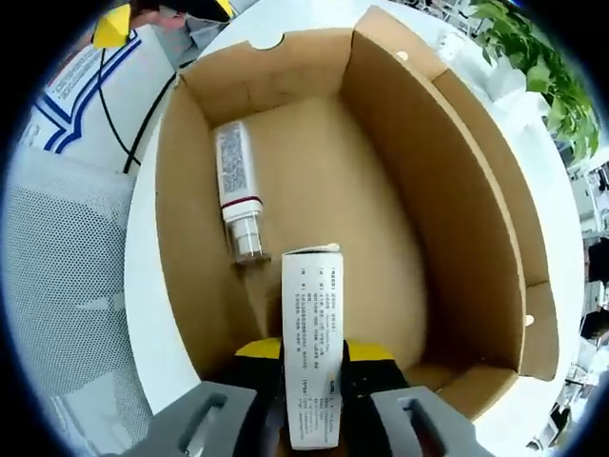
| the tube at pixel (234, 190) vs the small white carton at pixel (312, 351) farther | The tube |
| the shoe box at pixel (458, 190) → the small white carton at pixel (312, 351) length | 4.8 in |
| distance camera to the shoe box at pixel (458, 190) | 3.8 in |
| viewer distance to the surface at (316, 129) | 6.6 in |
